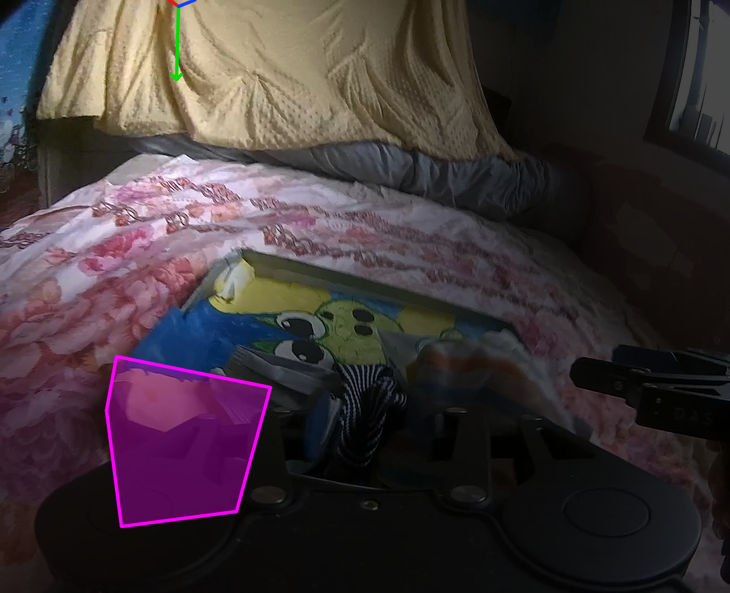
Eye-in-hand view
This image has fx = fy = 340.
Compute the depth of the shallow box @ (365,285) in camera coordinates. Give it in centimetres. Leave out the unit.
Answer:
40.1
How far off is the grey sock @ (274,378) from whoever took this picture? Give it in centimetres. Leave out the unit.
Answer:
22.0
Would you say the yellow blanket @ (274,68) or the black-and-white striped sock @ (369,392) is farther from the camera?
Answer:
yellow blanket
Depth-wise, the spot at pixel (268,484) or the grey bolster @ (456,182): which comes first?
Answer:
spot at pixel (268,484)
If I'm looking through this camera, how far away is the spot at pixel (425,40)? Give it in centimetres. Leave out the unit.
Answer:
97.0
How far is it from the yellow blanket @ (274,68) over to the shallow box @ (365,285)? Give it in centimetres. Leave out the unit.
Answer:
87.8
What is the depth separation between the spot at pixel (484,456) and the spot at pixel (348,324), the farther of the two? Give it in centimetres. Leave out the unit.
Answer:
29.6
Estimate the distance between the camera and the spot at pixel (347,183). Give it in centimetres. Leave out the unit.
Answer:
86.0
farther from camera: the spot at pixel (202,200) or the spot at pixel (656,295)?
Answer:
spot at pixel (656,295)
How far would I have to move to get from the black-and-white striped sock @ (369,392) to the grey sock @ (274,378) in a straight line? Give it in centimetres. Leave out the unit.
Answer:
6.4
